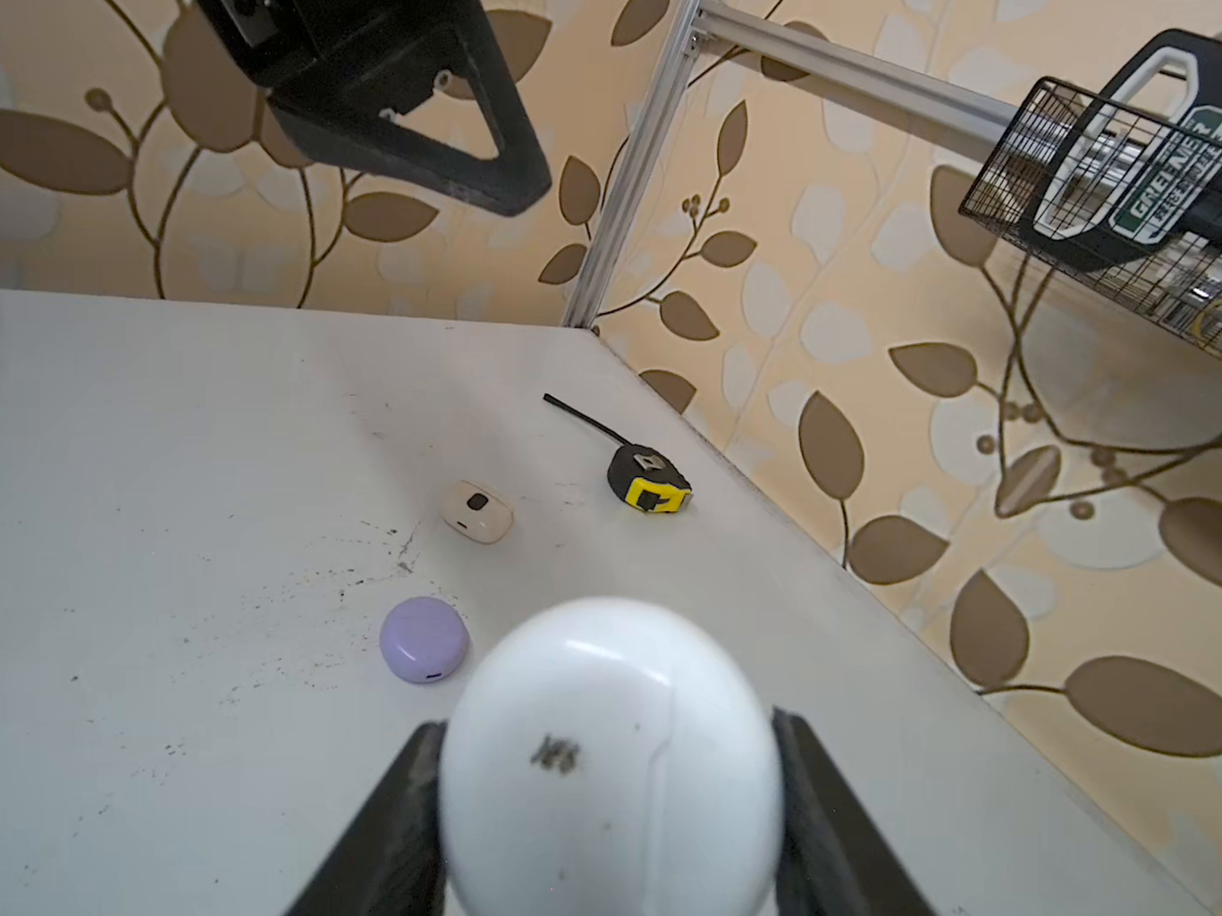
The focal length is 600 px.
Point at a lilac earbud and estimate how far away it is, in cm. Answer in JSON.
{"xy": [425, 639], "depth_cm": 35.2}
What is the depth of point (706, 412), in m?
0.806
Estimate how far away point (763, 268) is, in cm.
74.0
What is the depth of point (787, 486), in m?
0.723
